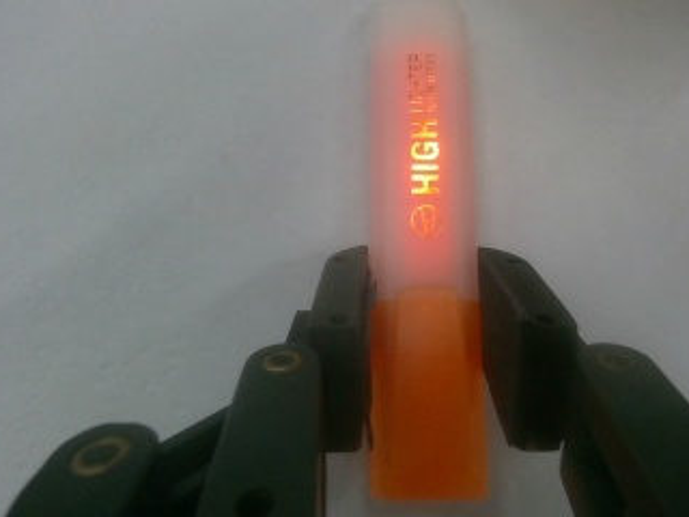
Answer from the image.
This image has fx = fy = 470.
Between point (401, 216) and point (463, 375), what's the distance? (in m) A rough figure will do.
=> approximately 0.03 m
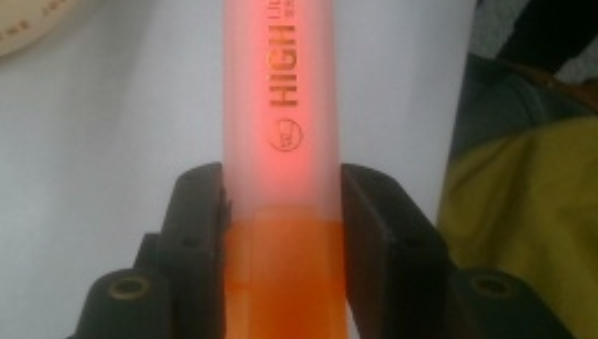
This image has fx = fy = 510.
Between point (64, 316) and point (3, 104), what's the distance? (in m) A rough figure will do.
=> approximately 0.08 m
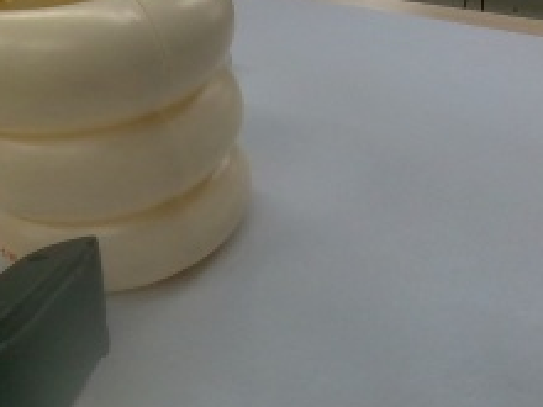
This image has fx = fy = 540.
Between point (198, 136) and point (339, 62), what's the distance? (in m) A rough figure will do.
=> approximately 0.20 m
